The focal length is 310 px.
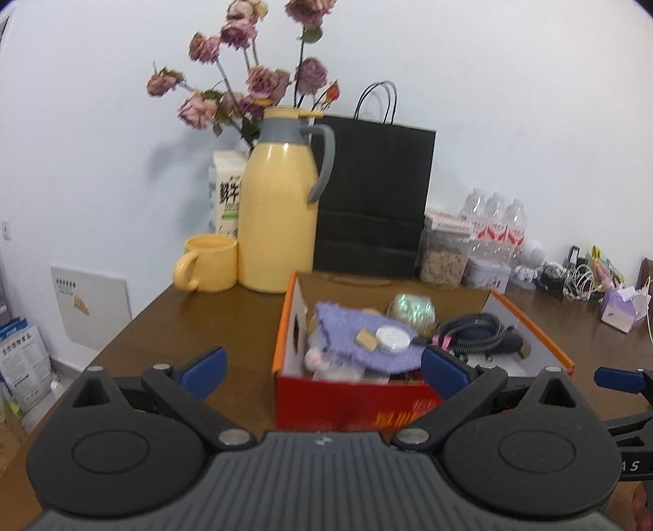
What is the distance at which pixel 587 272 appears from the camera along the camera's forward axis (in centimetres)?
65.3

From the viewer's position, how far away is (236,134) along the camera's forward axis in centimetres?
67.5

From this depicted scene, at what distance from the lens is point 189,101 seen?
44.1 centimetres

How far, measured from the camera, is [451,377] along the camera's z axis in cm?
10.7

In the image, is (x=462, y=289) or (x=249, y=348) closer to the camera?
(x=249, y=348)

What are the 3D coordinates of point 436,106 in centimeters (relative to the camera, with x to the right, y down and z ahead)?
(27.2, -40.3, 62.6)

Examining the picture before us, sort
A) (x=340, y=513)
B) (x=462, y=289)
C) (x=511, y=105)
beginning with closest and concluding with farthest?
1. (x=340, y=513)
2. (x=462, y=289)
3. (x=511, y=105)

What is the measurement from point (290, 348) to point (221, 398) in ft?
0.299

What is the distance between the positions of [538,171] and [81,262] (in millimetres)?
1471

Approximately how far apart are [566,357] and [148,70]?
1.076 metres

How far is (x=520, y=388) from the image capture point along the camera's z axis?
0.257 ft

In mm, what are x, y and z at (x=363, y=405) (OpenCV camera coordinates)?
(32, 111, 238)

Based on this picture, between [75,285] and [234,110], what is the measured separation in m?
0.865

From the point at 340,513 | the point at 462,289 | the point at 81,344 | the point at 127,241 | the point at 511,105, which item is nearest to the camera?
the point at 340,513

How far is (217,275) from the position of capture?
0.495 metres

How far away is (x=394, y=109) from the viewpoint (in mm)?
634

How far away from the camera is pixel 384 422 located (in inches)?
9.83

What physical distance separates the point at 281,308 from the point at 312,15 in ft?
1.533

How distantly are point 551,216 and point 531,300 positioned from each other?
0.283 metres

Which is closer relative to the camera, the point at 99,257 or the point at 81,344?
the point at 99,257

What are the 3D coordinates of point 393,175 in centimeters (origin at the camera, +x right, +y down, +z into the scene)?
(14.1, -20.0, 59.2)

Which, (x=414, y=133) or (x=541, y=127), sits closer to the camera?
(x=414, y=133)

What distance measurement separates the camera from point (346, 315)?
0.336 m
